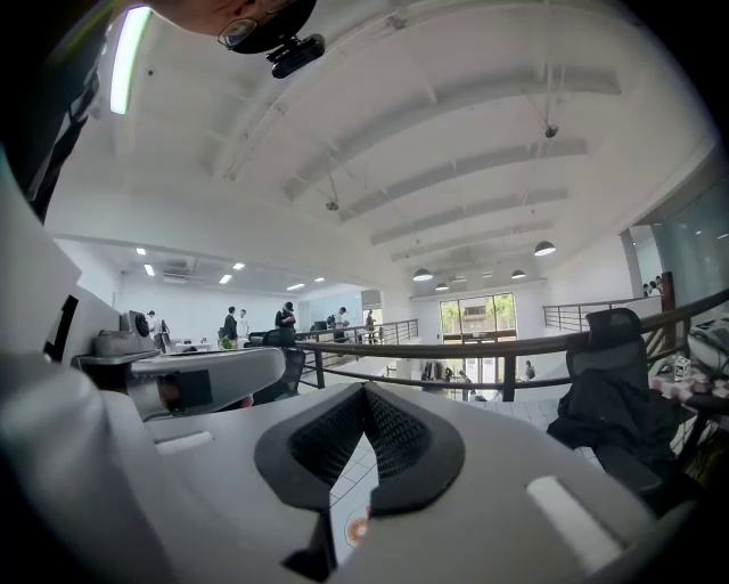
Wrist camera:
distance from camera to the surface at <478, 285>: 5.42 m
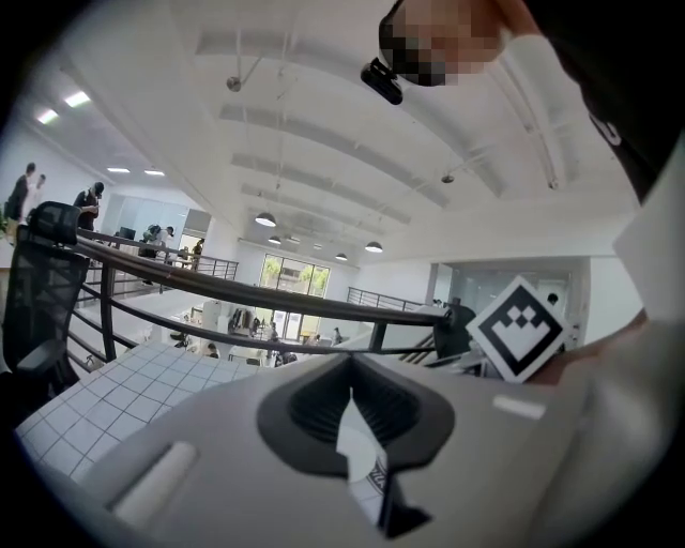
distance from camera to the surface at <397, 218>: 4.71 m
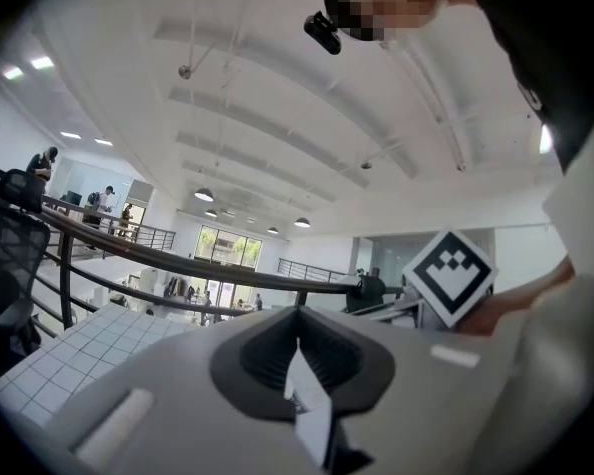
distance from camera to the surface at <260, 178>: 4.71 m
